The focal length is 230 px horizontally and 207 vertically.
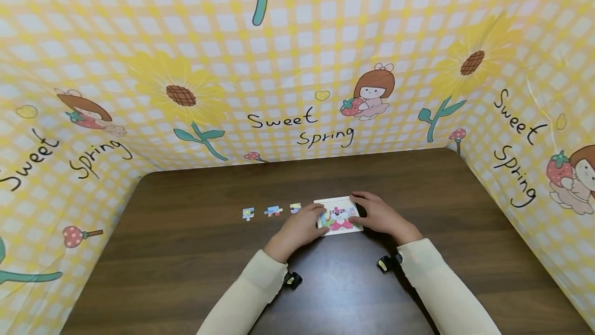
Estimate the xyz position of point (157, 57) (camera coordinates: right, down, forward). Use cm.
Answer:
(-26.2, -21.3, 39.6)

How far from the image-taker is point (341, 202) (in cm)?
61.6

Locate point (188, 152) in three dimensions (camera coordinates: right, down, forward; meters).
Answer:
(-0.330, -0.047, 0.630)

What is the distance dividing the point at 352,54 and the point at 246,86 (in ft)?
0.70

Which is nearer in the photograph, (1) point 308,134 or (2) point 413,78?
(2) point 413,78

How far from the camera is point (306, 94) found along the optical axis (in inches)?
19.01

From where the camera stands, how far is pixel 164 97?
0.50m

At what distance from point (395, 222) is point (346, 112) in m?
0.30

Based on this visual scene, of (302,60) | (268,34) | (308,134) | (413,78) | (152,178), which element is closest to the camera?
(268,34)

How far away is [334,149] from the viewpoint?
0.69 metres

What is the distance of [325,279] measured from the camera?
0.48 m

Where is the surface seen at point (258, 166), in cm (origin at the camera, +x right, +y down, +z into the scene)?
(-15.8, -0.3, 74.2)

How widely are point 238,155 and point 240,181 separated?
0.09 m

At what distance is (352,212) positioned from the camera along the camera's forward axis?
593 mm

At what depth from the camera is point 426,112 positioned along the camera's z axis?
59.6cm

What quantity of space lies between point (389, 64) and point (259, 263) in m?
0.50

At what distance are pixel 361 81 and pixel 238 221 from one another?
0.48m

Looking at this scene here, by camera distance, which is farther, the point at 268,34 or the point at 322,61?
the point at 322,61

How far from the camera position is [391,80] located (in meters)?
0.49

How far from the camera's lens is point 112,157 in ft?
2.11

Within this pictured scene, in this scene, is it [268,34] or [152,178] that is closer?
[268,34]

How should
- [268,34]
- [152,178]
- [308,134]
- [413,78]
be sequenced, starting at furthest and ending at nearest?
1. [152,178]
2. [308,134]
3. [413,78]
4. [268,34]

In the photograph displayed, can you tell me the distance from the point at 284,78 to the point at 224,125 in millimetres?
202
